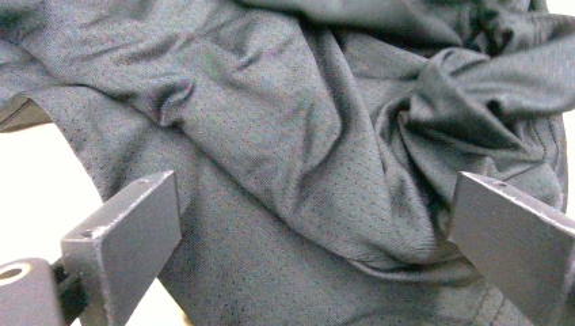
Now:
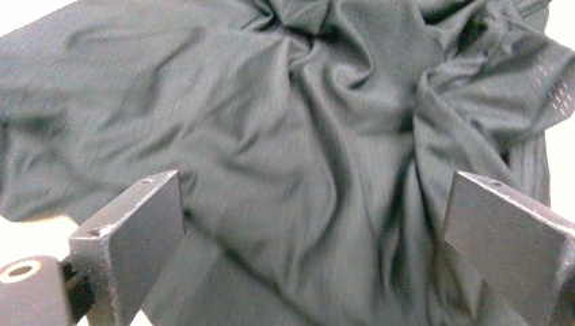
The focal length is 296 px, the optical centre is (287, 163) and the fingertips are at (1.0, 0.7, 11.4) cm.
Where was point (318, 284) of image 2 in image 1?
[317, 202]
